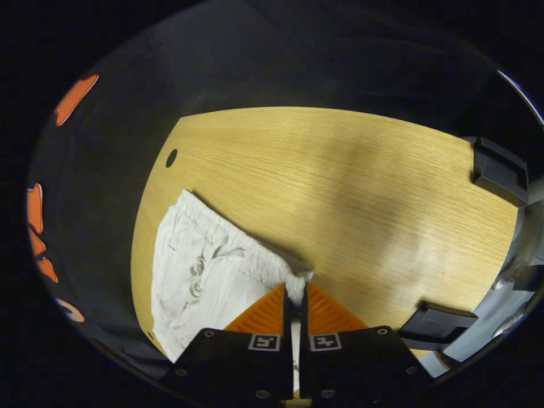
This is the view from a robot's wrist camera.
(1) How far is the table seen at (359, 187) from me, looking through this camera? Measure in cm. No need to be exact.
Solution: roughly 17 cm
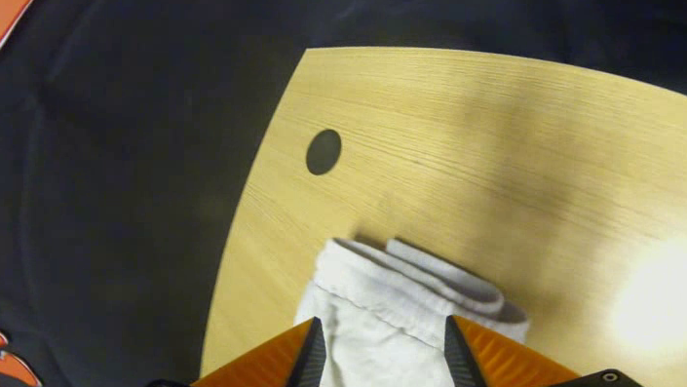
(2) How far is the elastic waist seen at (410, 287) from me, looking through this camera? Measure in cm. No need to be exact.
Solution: roughly 20 cm
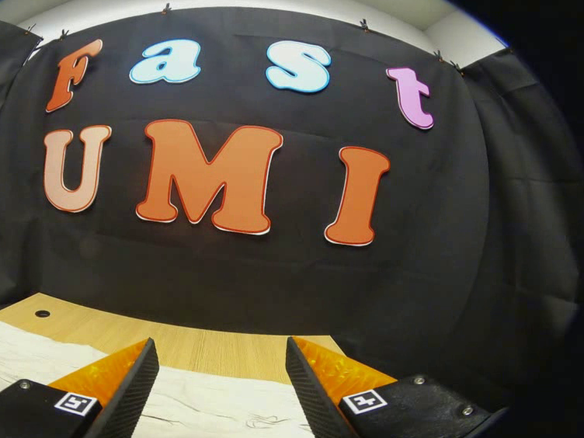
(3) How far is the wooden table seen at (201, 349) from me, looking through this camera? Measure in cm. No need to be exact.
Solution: roughly 55 cm
